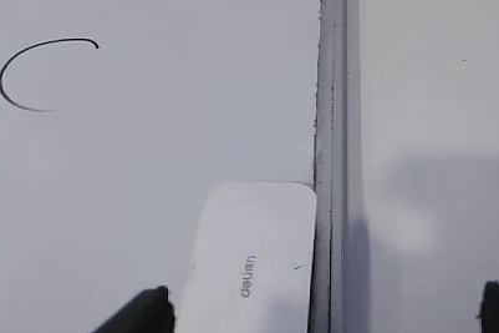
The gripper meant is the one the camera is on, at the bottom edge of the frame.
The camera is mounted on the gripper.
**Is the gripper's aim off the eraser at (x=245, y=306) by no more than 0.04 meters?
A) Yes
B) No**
B

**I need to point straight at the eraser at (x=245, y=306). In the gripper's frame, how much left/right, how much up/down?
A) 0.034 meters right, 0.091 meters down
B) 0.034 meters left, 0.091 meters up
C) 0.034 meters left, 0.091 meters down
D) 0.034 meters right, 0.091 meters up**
C

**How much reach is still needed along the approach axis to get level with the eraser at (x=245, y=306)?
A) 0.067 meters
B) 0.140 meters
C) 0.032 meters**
B

